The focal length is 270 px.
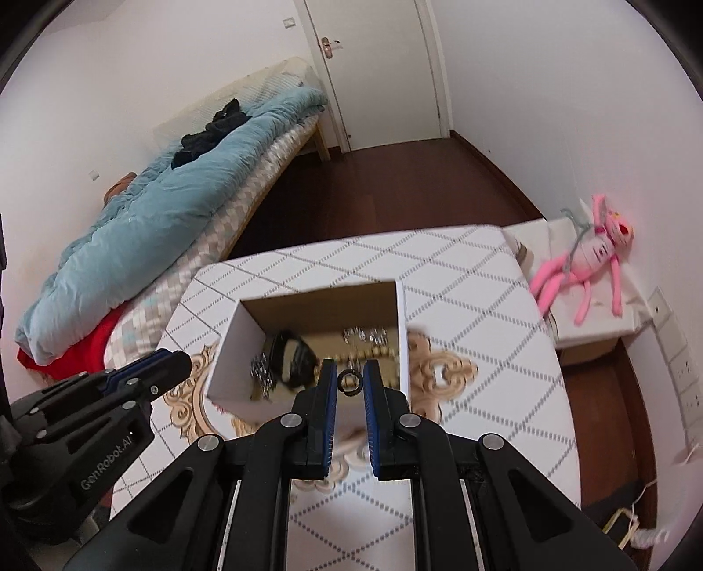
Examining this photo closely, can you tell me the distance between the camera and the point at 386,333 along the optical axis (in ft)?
0.953

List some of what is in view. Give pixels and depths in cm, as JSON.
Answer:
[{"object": "white cardboard box", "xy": [231, 352], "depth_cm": 25.4}]

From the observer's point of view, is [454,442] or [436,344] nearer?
[454,442]

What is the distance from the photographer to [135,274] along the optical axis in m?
0.408

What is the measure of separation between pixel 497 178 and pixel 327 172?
115.3 cm

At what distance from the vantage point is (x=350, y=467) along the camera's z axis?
20.7 centimetres

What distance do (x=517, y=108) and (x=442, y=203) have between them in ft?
2.044

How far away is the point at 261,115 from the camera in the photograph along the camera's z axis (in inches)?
41.36

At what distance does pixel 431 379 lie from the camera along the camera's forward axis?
0.246 m

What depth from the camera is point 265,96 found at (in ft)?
4.932

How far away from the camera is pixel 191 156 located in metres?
1.160

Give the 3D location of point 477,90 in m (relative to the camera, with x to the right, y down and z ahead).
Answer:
(0.726, -1.183, 1.071)

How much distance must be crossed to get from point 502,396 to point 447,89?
2.223 meters

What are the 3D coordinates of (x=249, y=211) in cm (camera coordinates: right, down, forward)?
(-30.5, -26.3, 75.6)

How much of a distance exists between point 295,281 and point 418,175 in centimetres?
139.0

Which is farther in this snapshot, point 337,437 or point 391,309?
point 391,309

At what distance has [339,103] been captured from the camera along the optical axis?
66.70 inches
